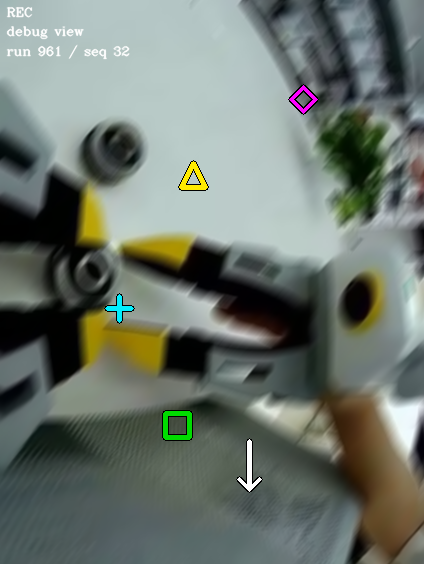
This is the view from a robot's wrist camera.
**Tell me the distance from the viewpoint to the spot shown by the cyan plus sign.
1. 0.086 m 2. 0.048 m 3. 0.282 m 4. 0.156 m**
4. 0.156 m

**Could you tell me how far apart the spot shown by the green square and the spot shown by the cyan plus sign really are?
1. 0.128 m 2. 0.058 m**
1. 0.128 m

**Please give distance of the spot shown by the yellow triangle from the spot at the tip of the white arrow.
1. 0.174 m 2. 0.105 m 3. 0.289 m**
3. 0.289 m

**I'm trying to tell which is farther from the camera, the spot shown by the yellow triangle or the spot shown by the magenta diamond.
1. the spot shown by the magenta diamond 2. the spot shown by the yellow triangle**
1. the spot shown by the magenta diamond

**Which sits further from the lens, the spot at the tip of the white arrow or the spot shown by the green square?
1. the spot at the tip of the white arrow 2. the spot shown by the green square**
2. the spot shown by the green square

